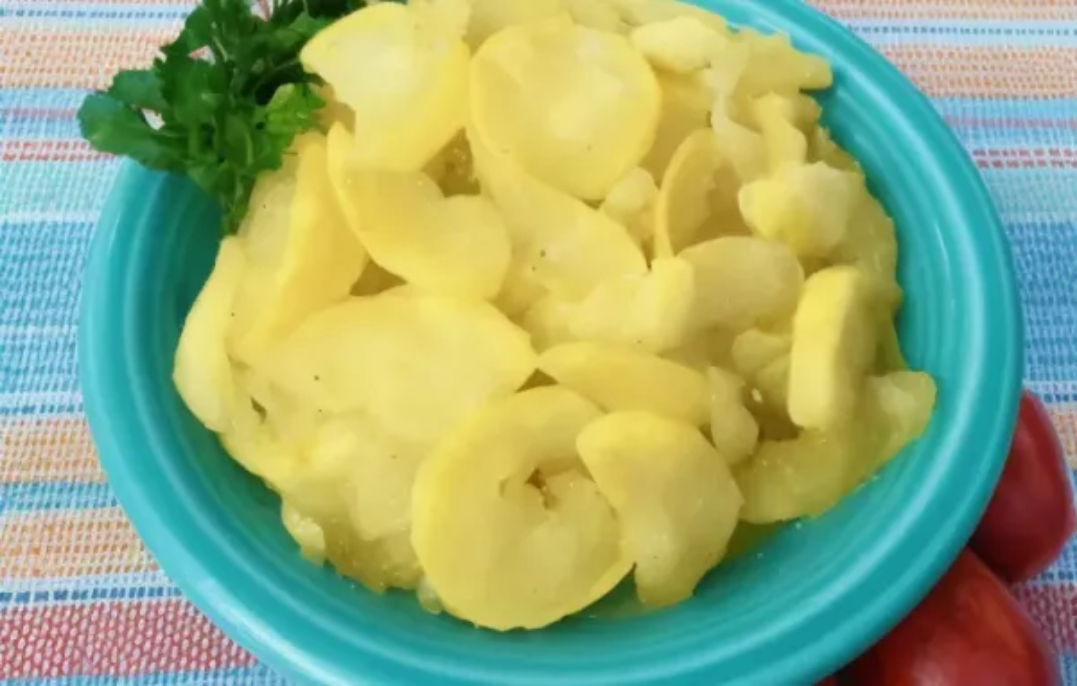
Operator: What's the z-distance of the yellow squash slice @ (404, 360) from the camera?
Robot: 12.7 inches
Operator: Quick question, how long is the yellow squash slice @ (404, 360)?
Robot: 1.9 inches
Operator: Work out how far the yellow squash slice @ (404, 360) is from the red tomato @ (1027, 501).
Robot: 5.6 inches
